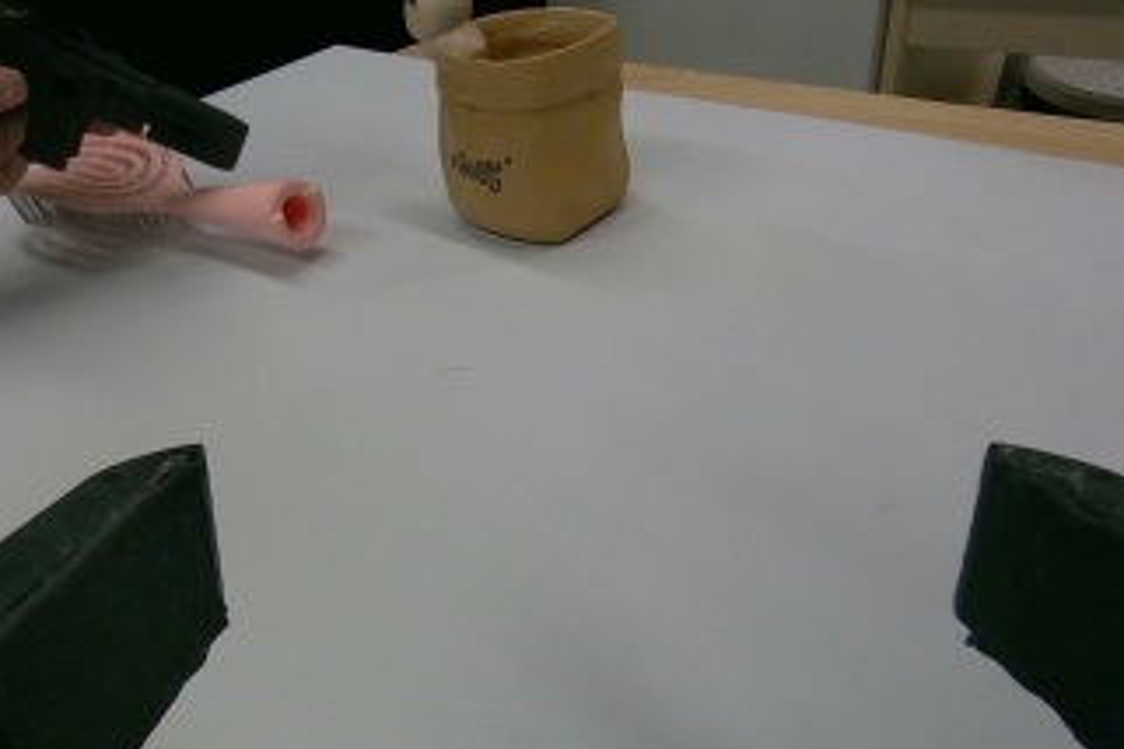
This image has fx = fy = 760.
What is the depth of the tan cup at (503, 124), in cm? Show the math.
True size ≈ 7.6 cm
Edge pixels: (439, 124), (621, 124)
Size in the image = 621 − 439 = 182 px
Distance from the camera = focal length × true size / size in the image = 760 × 7.6 / 182 = 31.7 cm
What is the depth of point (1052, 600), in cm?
7.7
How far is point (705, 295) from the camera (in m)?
0.282
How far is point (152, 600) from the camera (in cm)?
7.4
